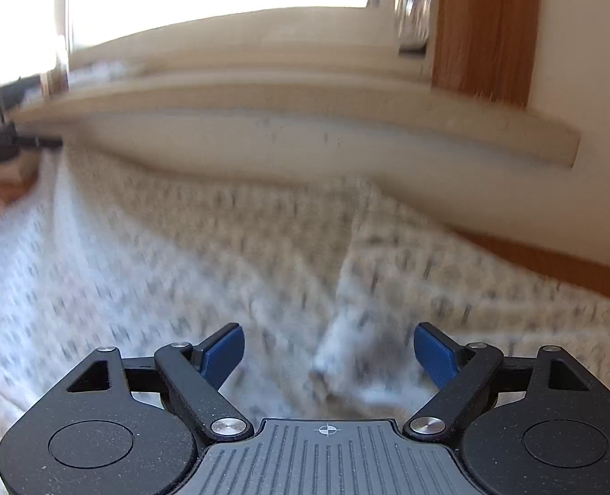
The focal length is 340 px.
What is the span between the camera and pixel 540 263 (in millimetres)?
304

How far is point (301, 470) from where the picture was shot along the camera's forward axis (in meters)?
0.046

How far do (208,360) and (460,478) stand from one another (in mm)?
75

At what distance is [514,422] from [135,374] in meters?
0.092

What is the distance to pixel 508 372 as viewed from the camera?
0.244ft

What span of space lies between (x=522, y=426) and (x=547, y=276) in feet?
1.056

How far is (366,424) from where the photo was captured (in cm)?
5.7

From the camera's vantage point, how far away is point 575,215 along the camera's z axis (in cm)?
28.0

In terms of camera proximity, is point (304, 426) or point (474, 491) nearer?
point (474, 491)

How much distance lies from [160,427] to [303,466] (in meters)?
0.028

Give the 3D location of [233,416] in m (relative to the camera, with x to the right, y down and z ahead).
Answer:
(-0.015, 0.034, 0.060)

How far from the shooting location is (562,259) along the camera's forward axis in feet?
1.007

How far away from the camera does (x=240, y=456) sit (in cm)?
4.8

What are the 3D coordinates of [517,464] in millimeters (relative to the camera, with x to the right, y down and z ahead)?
(34, 36, 39)

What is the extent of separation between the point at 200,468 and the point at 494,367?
0.072 meters

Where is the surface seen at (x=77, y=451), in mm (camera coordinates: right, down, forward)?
(-42, 36, 42)

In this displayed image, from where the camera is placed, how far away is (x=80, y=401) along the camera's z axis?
0.185ft

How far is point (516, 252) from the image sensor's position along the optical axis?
0.323 metres
